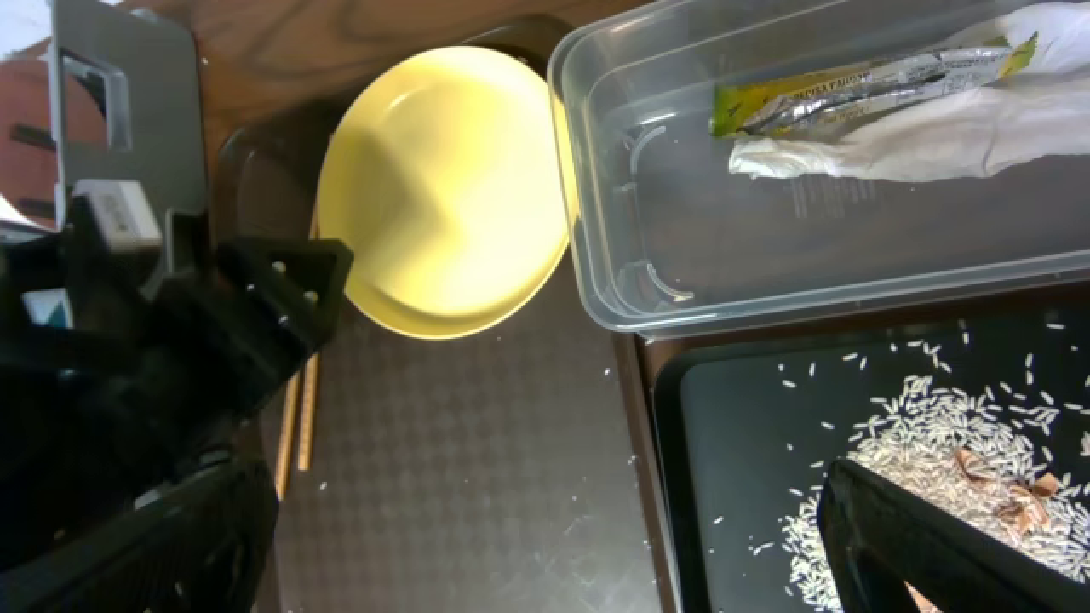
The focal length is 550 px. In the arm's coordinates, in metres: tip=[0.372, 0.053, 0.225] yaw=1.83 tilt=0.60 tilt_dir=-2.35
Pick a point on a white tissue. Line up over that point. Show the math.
White tissue: at (1012, 121)
Where the gripper would land: (675, 397)
Gap right in the image ≈ 0.154 m
Gap up in the image ≈ 0.130 m
Image right, in the arm's axes = (cos(yaw), sin(yaw)) = (cos(1.83), sin(1.83)) = (-0.256, 0.967)
Image up, in the arm's axes = (-sin(yaw), cos(yaw)) = (-0.967, -0.256)
Move = gap right × image right + gap up × image up = 0.154 × (-0.256, 0.967) + 0.130 × (-0.967, -0.256) = (-0.165, 0.116) m
New position = tip + move = (0.372, 0.053) + (-0.165, 0.116) = (0.207, 0.169) m
Length of the move = √((-0.165)² + 0.116²) = 0.202 m
Lined up before the move (within 0.02 m)? 0.202 ≥ 0.02, so no
